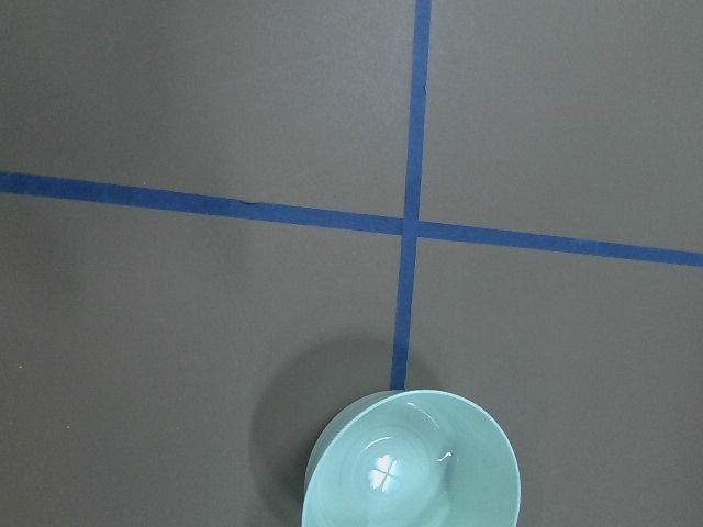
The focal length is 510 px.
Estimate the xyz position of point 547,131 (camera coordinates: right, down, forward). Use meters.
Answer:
(0.126, -0.087, 0.328)

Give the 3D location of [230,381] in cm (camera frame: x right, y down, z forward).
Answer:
(-6.5, 6.2, 27.4)

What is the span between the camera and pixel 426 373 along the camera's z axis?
30.7 cm

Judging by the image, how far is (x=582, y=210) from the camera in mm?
337

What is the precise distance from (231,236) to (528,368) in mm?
204

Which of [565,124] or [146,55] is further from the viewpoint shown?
[565,124]

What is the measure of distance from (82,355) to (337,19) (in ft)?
0.739

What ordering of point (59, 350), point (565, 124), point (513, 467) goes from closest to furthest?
1. point (59, 350)
2. point (513, 467)
3. point (565, 124)

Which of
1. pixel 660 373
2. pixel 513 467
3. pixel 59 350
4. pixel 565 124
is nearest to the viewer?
pixel 59 350

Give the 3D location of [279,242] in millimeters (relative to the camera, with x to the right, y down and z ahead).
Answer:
(-40, -13, 280)

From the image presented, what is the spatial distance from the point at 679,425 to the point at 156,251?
37.2 cm

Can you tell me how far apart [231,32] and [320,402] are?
0.208 m

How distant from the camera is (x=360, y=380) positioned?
11.63 inches

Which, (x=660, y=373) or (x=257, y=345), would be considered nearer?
(x=257, y=345)

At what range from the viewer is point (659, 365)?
0.359 metres

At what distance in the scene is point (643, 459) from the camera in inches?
14.01

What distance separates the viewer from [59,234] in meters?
0.250

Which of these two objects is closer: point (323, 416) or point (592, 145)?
point (323, 416)

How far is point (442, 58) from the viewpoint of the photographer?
30.6 centimetres

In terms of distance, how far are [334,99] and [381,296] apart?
0.116 metres

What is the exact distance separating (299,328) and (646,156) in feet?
0.874

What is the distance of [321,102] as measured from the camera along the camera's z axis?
0.937ft

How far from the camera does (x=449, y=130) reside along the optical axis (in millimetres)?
308
